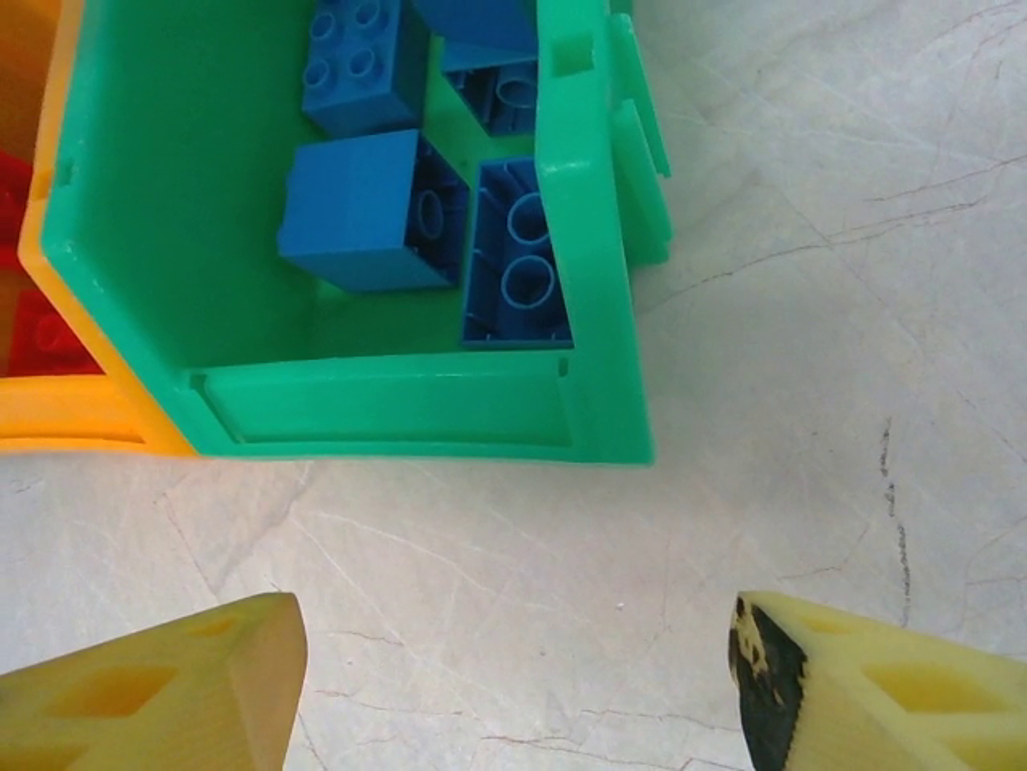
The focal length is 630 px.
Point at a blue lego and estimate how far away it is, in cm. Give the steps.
Pixel: (376, 204)
Edge pixels: (373, 135), (373, 291)
Span in pixels = 291 - 135 = 156 px
Physical span ≈ 4.2 cm
Distance from the camera = focal length * physical span / span in pixels = 630 * 4.2 / 156 = 17.0 cm
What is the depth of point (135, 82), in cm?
14.0
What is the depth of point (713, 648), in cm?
14.1
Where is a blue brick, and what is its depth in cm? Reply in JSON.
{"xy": [493, 79], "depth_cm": 16.7}
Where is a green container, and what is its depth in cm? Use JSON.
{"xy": [148, 156], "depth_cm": 14.4}
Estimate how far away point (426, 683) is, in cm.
16.7
